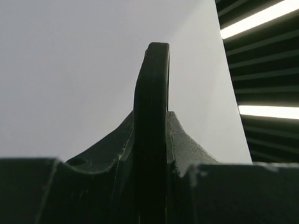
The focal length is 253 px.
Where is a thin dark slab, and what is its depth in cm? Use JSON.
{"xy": [152, 115], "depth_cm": 9.4}
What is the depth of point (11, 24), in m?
0.717
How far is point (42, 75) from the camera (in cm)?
74.2
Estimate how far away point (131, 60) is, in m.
0.856
